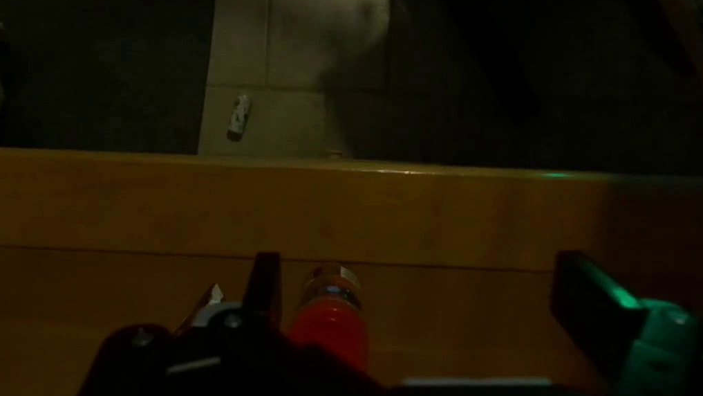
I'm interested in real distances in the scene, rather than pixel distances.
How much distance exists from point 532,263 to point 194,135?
97.2 centimetres

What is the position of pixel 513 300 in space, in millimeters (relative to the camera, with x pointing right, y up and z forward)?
(140, -90, 450)

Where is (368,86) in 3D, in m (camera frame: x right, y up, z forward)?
(0.039, 0.269, 1.230)

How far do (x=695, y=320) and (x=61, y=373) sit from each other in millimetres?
488

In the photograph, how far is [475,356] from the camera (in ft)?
1.489

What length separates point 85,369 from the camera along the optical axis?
445 millimetres

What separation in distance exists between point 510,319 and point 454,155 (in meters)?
0.801

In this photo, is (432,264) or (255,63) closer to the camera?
(432,264)

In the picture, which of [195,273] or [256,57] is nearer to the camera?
[195,273]

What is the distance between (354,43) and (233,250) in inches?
35.70

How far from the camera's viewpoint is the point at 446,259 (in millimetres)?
445

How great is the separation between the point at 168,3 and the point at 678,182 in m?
1.164

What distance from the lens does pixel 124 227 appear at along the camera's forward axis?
0.434 metres

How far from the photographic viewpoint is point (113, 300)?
1.444 feet

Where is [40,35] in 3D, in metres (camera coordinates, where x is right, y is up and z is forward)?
(-0.764, 0.399, 1.210)

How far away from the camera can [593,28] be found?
47.86 inches

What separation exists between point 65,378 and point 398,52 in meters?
1.008

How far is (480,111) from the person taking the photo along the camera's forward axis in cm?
122.4

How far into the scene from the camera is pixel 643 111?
48.25 inches

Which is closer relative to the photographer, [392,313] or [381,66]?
[392,313]

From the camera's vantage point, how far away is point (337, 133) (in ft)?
4.034
